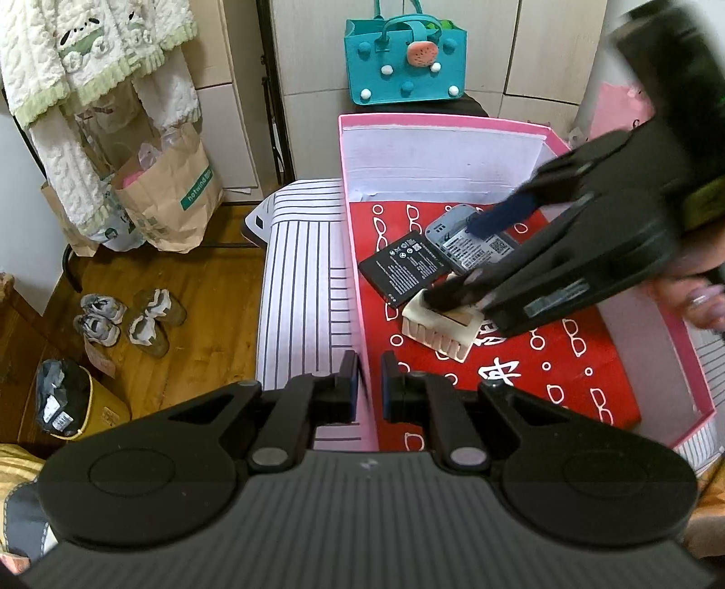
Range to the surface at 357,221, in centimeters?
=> About 30.5 centimeters.
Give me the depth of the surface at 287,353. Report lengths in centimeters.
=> About 24.6 centimeters.
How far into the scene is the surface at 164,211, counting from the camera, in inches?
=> About 32.9 inches.
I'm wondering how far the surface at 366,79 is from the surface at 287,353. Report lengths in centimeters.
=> About 70.8 centimeters.
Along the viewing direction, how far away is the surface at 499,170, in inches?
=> About 12.1 inches.
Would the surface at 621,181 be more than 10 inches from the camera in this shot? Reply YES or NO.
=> NO.
